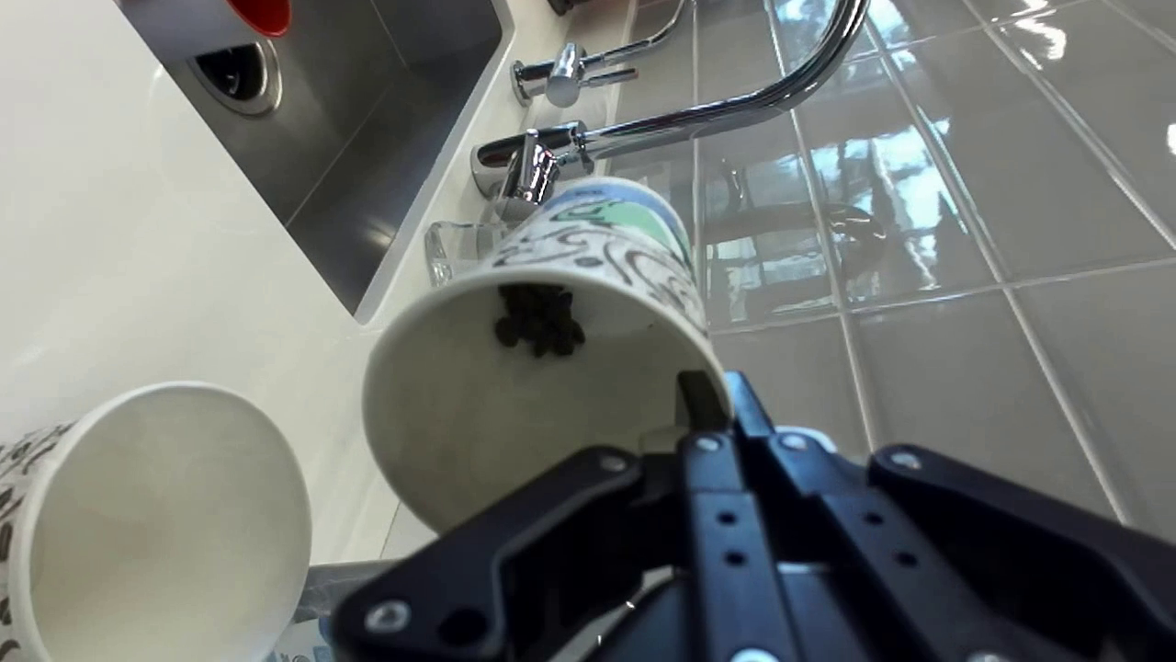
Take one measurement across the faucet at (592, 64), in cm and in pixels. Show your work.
True size ≈ 19.5 cm
Opposite edges: (514, 94), (667, 37)
Size in pixels = sqrt((667 - 514)^2 + (94 - 37)^2) = 163 px
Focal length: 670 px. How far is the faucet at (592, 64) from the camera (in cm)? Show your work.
Depth = focal length * true size / size in pixels = 670 * 19.5 / 163 = 80.2 cm
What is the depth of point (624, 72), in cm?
76.5
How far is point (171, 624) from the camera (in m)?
0.212
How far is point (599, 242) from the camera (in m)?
0.165
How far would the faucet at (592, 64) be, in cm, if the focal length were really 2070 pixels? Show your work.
Depth = focal length * true size / size in pixels = 2070 * 19.5 / 163 = 247.6 cm
